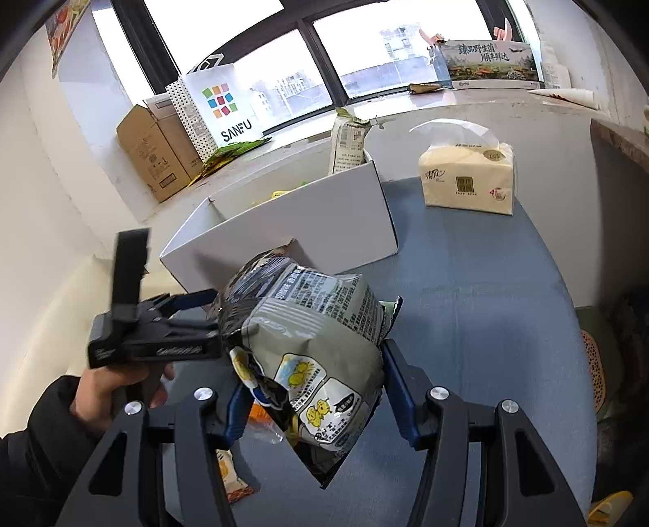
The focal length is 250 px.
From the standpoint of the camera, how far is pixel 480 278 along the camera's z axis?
0.222 m

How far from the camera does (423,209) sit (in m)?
0.349

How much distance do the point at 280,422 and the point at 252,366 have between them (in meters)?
0.024

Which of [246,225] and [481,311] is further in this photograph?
[246,225]

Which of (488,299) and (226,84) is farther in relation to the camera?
(226,84)

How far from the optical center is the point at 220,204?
1.488 ft

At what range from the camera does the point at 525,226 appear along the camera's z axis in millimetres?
245

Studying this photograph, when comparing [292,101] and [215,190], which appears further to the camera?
[292,101]

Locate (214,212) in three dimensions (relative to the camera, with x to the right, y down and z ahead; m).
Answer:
(-0.213, -0.102, 0.451)

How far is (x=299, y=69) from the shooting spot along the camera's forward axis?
2.646 ft

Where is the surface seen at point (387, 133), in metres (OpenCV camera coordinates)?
(0.116, -0.241, 0.410)

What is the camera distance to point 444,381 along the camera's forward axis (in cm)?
16.5

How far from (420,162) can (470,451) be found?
33.3 centimetres

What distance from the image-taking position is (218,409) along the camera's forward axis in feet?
0.217

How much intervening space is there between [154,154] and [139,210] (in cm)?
23.4

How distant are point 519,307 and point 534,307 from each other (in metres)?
0.017

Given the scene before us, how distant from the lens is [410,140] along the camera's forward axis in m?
0.407

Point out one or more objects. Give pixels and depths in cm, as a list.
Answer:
- white box (308, 218): 26.6 cm
- tissue pack (467, 177): 27.6 cm
- tall pale bag (349, 140): 26.4 cm
- grey crinkled snack bag (308, 349): 7.8 cm
- SANFU bag (218, 108): 76.5 cm
